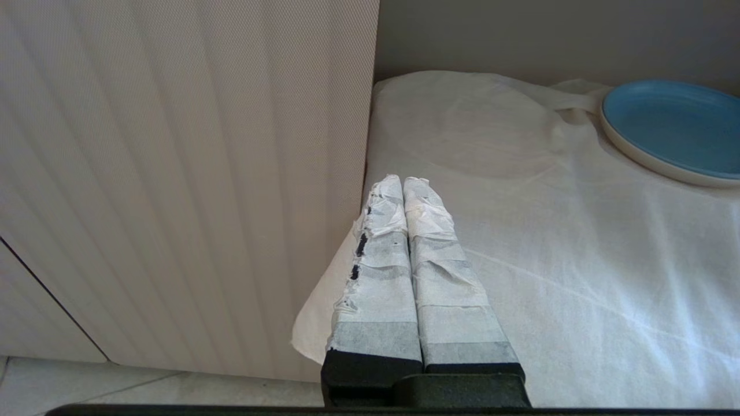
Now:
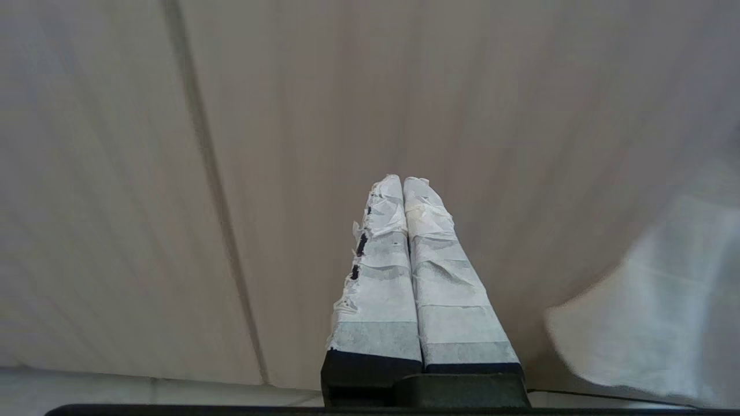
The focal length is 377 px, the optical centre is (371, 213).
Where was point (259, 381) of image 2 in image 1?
[102, 359]
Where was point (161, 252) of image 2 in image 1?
out of view
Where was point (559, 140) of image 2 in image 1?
[211, 91]
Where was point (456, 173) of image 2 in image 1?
[135, 130]
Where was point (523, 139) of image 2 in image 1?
[175, 91]
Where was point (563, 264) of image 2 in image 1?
[309, 233]
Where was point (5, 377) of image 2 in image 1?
out of view
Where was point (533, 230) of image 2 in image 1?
[254, 194]
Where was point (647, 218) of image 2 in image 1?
[359, 180]
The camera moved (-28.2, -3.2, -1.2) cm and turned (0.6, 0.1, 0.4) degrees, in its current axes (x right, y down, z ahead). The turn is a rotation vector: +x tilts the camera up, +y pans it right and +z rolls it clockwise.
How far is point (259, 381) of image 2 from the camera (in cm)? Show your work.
Same point in image 1: (102, 359)
Lens distortion: small
With the camera's turn undone = (102, 359) rotated by (-0.6, -0.1, -0.4) degrees = (101, 366)
Parallax in x = 101 − 259 = -158 px
Pixels from centre = 101 − 371 = -270 px
Depth = (focal length × move right − pixels from centre × move ahead) ÷ parallax = (377 × (-28.2) − (-270) × (-1.2)) ÷ (-158) = (-10631.4 − 324) ÷ (-158) = -10955.4 ÷ (-158) = 69.3 cm
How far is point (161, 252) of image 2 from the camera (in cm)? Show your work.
Same point in image 1: out of view, so can't triangulate
Depth by eye ≈ 43.3 cm
